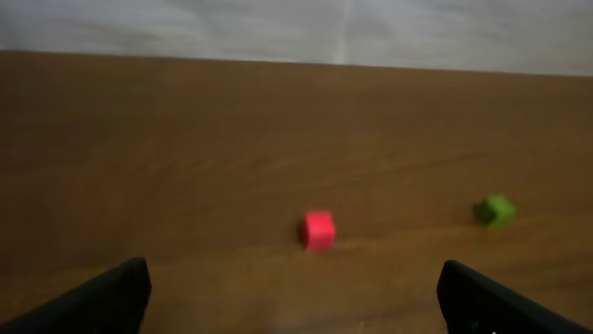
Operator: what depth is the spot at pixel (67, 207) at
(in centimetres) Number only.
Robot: 30.1
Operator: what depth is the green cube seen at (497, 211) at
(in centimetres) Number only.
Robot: 35.2
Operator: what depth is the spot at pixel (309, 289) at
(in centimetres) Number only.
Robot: 28.0
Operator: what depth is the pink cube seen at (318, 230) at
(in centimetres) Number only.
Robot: 29.5
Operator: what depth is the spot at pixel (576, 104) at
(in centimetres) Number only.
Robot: 65.4
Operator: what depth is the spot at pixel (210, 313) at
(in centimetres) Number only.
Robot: 25.3
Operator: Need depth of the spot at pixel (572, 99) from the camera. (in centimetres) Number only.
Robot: 66.7
